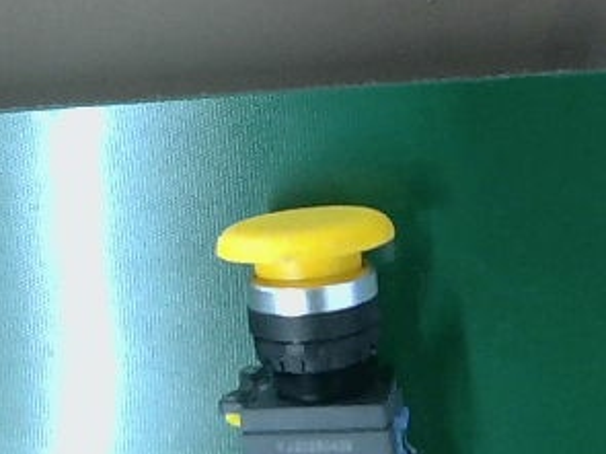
**Question:** Given 30 cm, is the spot at <212, 218> nearer the camera than that?
**Answer:** yep

**Question:** What distance is the spot at <411, 368> from the camera at in centimetres?
**Answer:** about 23.0 cm

**Question:** I'd like to know the distance between the spot at <467, 29> and the spot at <574, 23>. Report lengths in centimetres.
**Answer:** about 3.1 cm

**Question:** Relative to the camera, is the spot at <181, 159> nearer than the spot at <574, 23>?
**Answer:** yep

**Question:** Distance of the spot at <397, 192> from camera < 47 cm?
**Answer:** yep

**Question:** I need to know which is nearer the camera, the spot at <467, 29> or the spot at <233, 148>.
**Answer:** the spot at <233, 148>

**Question:** how far between the spot at <233, 148> and the spot at <411, 368>
Report lengths in centimetres.
**Answer:** about 6.8 cm

